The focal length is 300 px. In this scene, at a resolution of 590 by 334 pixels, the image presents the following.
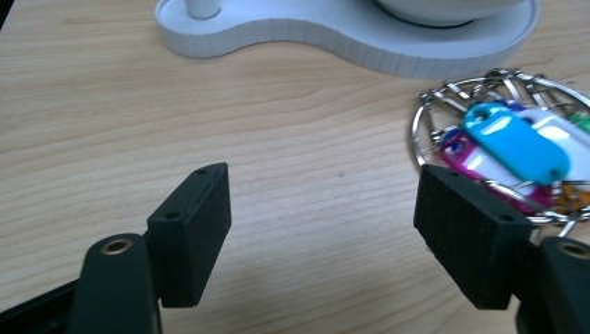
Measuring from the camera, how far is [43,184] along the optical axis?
0.451 feet

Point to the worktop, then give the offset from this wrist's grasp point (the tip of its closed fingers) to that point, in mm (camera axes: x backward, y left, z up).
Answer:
(210, 105), offset (-52, 56, 41)

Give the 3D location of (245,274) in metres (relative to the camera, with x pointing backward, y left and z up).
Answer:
(-0.121, 0.020, -0.043)

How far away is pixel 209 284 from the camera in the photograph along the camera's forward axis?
11.8cm

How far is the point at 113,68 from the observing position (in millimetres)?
177

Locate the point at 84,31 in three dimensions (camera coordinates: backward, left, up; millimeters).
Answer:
(-193, 136, 88)

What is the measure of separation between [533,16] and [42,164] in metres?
0.297

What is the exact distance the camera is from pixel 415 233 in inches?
5.17

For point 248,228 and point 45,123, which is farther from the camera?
point 45,123

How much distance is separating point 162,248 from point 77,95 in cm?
14.7

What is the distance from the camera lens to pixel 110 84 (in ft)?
0.560

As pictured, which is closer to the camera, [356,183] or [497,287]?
[497,287]

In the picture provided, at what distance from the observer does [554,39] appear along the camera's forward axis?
0.203 metres

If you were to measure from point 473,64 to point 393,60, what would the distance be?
49mm

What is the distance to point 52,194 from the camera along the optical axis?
135 millimetres

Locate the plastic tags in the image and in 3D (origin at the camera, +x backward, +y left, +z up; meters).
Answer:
[519, 144], at (-0.133, -0.100, 0.010)

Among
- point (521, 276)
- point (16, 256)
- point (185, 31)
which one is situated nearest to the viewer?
point (521, 276)

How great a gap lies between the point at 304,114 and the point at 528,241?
0.118 meters

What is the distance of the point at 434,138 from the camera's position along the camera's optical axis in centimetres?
15.3
